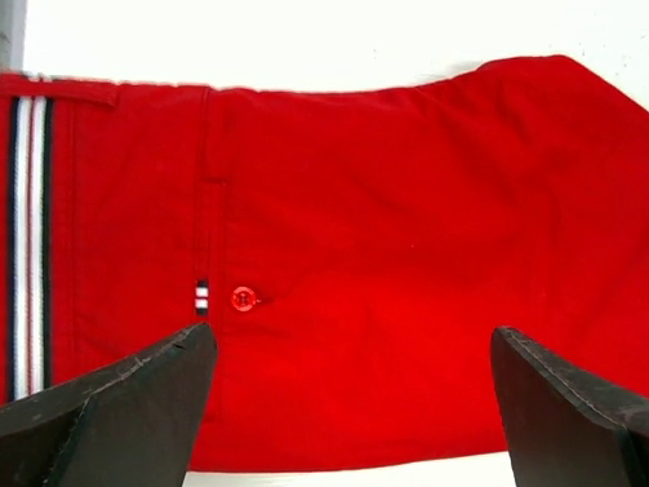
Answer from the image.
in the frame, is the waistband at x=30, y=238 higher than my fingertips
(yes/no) yes
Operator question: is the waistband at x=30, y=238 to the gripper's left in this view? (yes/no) yes
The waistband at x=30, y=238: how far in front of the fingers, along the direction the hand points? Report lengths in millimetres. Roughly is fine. about 101 mm
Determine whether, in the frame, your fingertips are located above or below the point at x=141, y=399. above
